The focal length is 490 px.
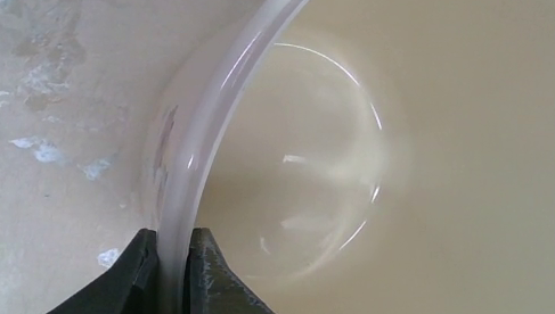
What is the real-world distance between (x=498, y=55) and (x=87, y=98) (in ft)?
0.830

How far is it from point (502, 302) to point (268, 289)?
0.113 meters

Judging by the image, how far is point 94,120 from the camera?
13.24 inches

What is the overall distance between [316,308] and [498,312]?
0.282ft

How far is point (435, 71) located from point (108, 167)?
0.225 m

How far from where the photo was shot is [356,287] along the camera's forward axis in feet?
0.882

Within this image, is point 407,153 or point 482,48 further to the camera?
point 407,153

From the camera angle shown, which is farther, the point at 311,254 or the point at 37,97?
the point at 37,97

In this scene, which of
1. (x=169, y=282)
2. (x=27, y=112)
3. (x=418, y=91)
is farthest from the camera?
(x=27, y=112)

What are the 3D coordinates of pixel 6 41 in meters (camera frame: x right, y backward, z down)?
(-0.182, -0.306, -0.078)

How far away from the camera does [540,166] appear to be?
10.00 inches

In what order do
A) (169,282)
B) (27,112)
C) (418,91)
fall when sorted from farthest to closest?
(27,112) → (418,91) → (169,282)

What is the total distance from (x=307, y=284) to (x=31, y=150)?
0.207m

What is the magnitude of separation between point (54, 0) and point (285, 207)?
0.691ft

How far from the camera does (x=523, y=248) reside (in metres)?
0.255

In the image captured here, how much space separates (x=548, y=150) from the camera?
253mm

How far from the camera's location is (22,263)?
0.327 m

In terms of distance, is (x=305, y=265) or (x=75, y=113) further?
(x=75, y=113)

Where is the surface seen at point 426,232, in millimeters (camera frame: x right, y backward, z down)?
(77, -273, 40)

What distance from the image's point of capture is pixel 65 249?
33.9 cm

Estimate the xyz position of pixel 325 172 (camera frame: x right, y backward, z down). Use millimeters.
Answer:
(25, -281, 9)

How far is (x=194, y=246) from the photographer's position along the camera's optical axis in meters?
0.125

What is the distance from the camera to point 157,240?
12.7 centimetres
